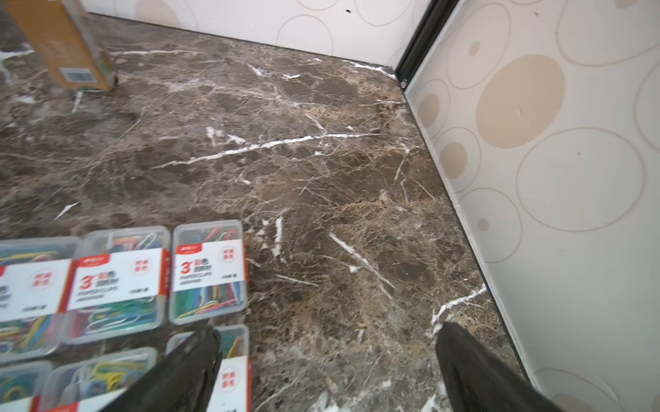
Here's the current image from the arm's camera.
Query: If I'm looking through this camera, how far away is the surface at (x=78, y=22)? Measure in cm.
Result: Roughly 19.9 cm
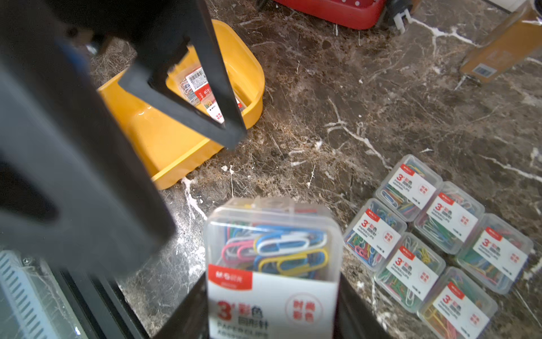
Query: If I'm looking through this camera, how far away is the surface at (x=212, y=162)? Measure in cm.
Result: Roughly 29.9 cm
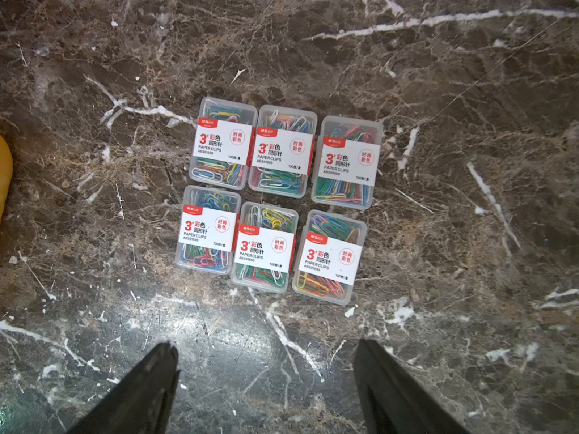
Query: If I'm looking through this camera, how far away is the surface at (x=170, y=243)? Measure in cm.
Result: Roughly 23.3 cm
